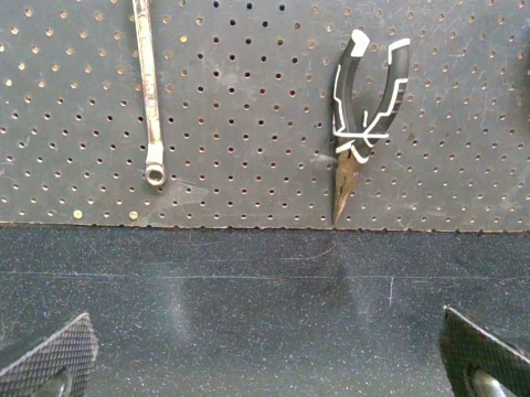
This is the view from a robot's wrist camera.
What is the projected distance from the fingertips to the pegboard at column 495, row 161 along the approach direction? -> 263mm
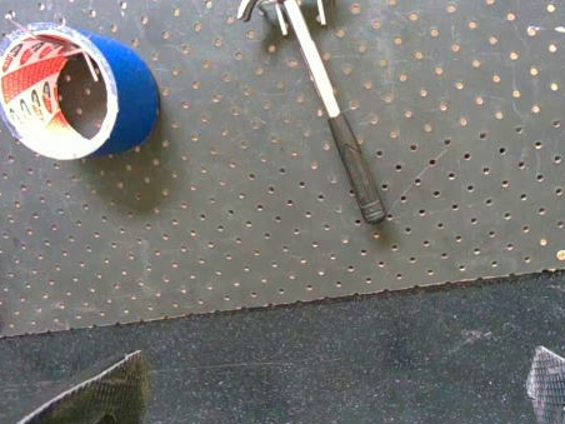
What is the projected distance from the fingertips to the black handle at column 370, row 204 along the approach direction? -> 220mm
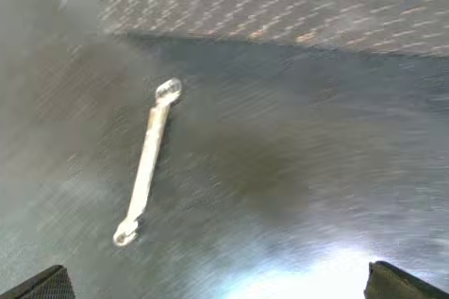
What is the projected distance from the fingertips to the wrench at column 168, row 91 along the approach direction? -> 304mm
